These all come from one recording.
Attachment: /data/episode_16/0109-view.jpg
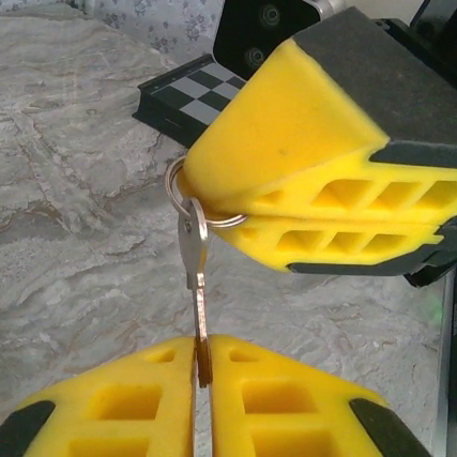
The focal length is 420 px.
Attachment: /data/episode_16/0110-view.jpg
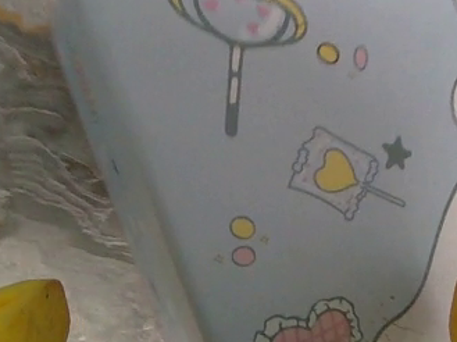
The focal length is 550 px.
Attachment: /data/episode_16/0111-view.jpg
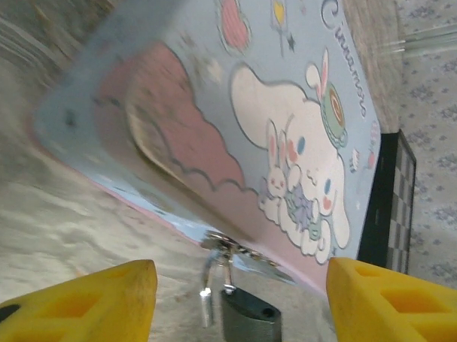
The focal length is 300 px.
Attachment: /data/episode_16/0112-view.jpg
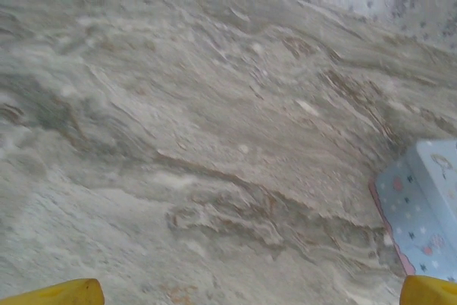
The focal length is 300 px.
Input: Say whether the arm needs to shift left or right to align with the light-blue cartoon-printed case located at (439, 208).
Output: Right
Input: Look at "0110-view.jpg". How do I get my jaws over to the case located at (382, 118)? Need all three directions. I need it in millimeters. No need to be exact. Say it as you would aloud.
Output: Right: twenty-one millimetres, up: twenty-nine millimetres and forward: fifteen millimetres
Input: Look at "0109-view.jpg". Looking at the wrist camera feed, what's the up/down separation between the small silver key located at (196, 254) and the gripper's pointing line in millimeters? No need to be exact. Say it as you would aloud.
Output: Up: twenty-three millimetres
